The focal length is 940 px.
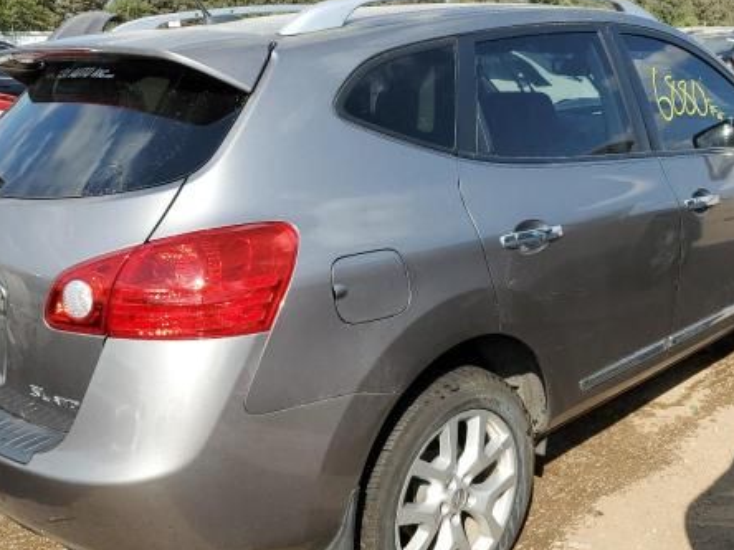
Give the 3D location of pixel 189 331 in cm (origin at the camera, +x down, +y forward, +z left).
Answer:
(13, 217, 41)

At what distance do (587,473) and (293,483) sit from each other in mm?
1729

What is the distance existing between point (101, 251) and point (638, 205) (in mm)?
1869

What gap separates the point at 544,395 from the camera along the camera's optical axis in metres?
3.08

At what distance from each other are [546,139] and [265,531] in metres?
1.56

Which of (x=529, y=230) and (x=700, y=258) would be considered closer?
(x=529, y=230)

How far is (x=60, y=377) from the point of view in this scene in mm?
2328

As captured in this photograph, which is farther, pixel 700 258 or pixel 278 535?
pixel 700 258

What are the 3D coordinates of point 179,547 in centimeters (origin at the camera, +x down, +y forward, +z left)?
(65, 225, 44)

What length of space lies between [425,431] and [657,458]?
1.57 metres

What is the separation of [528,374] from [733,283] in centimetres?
137

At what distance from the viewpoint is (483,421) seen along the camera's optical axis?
110 inches

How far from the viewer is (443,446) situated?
2.68 m

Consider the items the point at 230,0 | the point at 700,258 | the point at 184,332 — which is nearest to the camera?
the point at 184,332

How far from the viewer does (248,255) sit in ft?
7.28

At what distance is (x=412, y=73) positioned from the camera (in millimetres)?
2734

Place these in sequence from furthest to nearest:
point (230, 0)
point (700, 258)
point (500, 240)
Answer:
point (230, 0) > point (700, 258) > point (500, 240)

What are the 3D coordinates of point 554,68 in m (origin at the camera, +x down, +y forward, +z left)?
(-0.73, 3.29, -0.67)

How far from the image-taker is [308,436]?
2.28 metres

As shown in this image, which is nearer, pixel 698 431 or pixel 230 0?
pixel 698 431

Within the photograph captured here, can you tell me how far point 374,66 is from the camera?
264 cm

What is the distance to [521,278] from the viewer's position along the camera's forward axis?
2788 millimetres

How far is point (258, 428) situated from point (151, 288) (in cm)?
41
